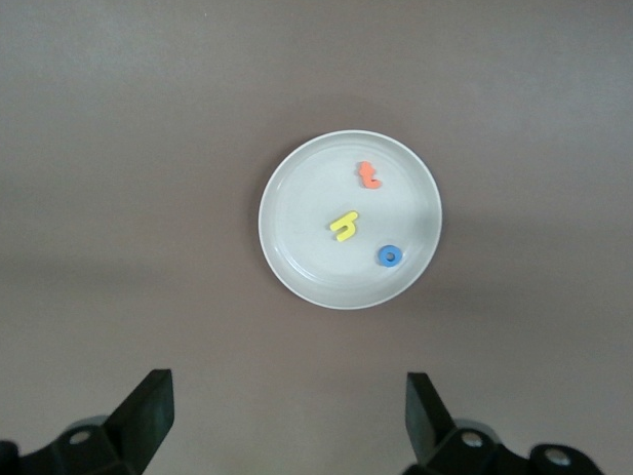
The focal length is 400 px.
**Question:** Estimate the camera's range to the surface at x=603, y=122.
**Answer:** It's roughly 0.436 m from the lens.

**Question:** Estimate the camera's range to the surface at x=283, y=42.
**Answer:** It's roughly 0.396 m from the lens.

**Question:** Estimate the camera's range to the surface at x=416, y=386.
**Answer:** It's roughly 0.134 m from the lens.

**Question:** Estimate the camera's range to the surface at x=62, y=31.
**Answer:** It's roughly 0.383 m from the lens.

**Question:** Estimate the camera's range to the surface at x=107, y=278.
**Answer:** It's roughly 0.455 m from the lens.

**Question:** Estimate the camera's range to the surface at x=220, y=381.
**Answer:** It's roughly 0.500 m from the lens.

